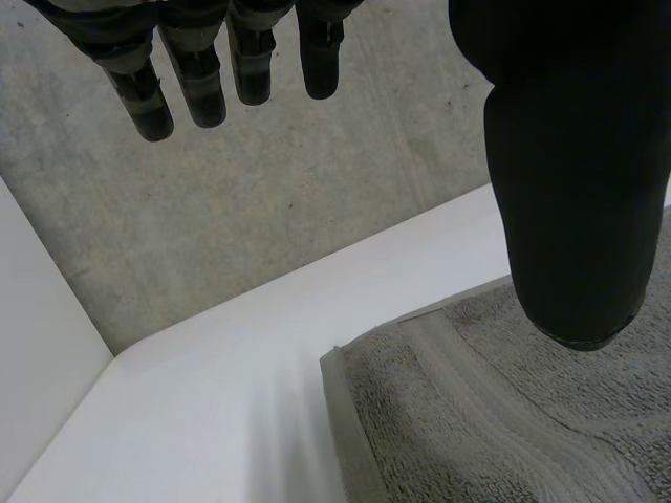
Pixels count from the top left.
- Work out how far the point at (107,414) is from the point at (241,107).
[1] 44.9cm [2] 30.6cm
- [1] 44.9cm
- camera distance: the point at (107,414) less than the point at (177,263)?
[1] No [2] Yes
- [2] Yes
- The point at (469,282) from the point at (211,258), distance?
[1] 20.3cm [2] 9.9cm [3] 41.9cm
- [3] 41.9cm
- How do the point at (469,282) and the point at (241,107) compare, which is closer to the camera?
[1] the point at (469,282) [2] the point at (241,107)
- [1] the point at (469,282)
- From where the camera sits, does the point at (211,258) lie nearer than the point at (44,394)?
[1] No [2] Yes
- [1] No
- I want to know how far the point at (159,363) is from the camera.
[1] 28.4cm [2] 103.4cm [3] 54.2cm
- [3] 54.2cm
